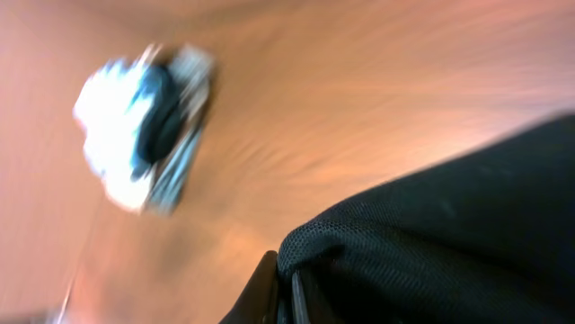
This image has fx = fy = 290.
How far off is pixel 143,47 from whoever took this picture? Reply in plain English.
As far as I can tell, pixel 143,47 is 832 mm from the camera.
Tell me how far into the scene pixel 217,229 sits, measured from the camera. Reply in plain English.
Along the camera's viewing axis, pixel 217,229 is 461 mm out.
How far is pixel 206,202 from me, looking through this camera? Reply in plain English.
The estimated depth of pixel 206,202 from the camera is 497 mm.
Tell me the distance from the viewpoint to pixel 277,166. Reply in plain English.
The camera depth at pixel 277,166 is 417 mm.
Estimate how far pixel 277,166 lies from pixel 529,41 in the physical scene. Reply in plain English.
The 3D distance between pixel 529,41 and pixel 277,166 comes to 303 mm.
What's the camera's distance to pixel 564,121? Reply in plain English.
Looking through the camera, pixel 564,121 is about 235 mm away.
